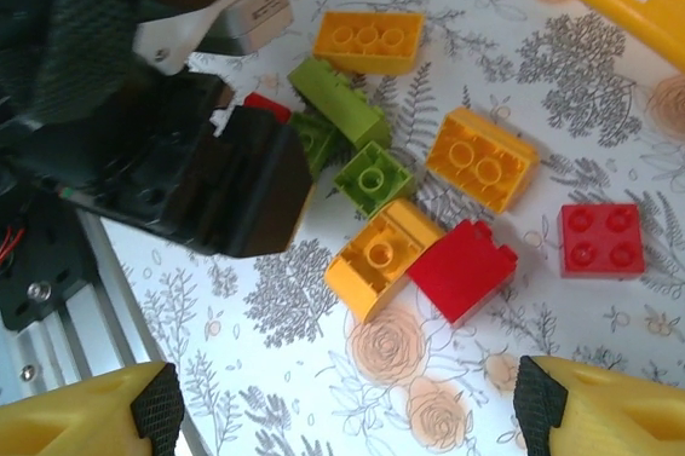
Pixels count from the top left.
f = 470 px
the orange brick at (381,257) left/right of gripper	right
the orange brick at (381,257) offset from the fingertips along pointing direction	0.133 m
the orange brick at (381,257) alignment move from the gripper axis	right 0.019 m, down 0.053 m
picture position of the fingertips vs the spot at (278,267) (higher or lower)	lower
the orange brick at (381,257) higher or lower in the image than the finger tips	higher
